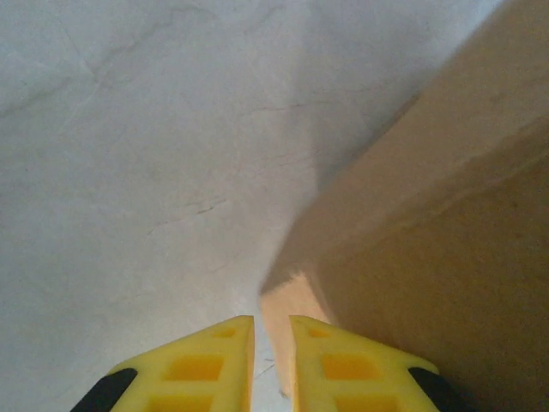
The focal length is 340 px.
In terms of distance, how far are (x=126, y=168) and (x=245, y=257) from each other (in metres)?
0.067

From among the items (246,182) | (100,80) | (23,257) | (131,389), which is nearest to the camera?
(131,389)

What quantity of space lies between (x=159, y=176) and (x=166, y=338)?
0.224 ft

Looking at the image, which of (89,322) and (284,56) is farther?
(284,56)

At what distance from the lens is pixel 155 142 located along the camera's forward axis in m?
0.149

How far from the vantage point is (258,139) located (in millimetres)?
177

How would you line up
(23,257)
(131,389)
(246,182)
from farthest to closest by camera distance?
(246,182) > (23,257) > (131,389)

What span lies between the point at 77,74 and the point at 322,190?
0.432ft

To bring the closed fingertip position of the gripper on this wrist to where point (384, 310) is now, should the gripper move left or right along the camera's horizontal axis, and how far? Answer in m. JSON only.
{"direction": "right", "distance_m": 0.027}

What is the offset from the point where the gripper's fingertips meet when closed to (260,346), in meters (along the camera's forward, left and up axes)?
(0.065, 0.005, -0.030)

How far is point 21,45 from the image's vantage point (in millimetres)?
128

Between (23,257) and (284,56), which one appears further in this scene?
(284,56)

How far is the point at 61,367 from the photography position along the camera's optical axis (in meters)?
0.118

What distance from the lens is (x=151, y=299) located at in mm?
137

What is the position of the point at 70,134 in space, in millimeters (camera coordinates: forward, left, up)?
(131, 78, 29)

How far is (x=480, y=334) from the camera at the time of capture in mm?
61

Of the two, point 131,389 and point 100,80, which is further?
point 100,80

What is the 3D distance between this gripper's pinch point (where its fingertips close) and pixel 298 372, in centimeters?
2.9

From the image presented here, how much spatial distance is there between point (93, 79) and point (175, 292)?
9.6cm

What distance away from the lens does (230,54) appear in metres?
0.177

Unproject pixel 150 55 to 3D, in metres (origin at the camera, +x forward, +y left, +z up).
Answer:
(0.154, 0.055, 0.070)

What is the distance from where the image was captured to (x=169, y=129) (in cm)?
15.3

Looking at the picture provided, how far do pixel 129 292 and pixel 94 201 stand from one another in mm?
38

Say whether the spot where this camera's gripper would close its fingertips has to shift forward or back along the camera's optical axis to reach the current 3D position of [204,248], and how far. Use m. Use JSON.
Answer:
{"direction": "forward", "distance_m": 0.059}

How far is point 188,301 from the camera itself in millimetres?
144

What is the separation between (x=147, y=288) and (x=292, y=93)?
13.2 centimetres

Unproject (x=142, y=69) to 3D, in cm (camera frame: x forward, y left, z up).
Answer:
(15.1, 5.7, 6.2)
